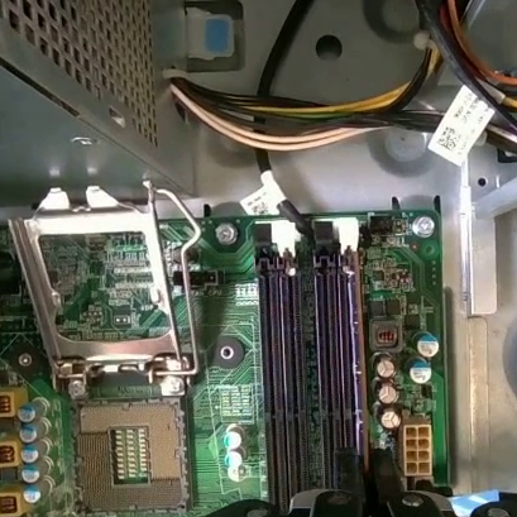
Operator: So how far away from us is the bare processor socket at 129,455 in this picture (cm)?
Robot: 18.4 centimetres
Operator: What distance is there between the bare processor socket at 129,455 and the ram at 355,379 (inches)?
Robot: 3.5 inches
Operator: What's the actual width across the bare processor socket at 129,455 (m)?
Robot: 0.039 metres
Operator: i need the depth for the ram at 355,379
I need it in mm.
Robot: 174 millimetres
